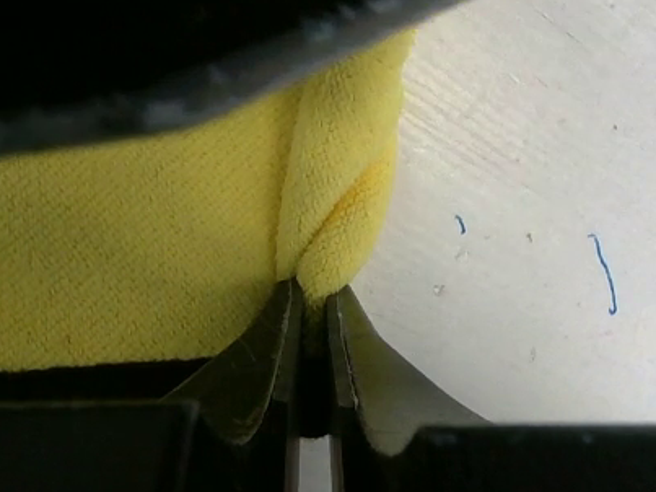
I want to know how far the yellow towel at pixel (96, 245) is from the camera.
[A] 7 cm
[B] 13 cm
B
Depth reading at the spot at (433, 165)?
[A] 29 cm
[B] 16 cm
[C] 53 cm
B
distance camera the spot at (262, 329)
[A] 6 cm
[B] 11 cm
B
How far is the spot at (635, 132) from where the picture was taken?
[A] 2 cm
[B] 9 cm
[C] 4 cm
[D] 17 cm
D
Say the depth of the spot at (441, 136).
[A] 11 cm
[B] 16 cm
B
Please determine how far apart the spot at (386, 386) and the yellow towel at pixel (96, 245) are.
[A] 11 cm
[B] 8 cm
[C] 5 cm
[D] 17 cm
B
Estimate the distance from the camera to the spot at (386, 386).
[A] 12 cm
[B] 4 cm
[C] 6 cm
[D] 9 cm
D
Find the depth of the spot at (262, 256).
[A] 5 cm
[B] 15 cm
[C] 7 cm
[D] 10 cm
B
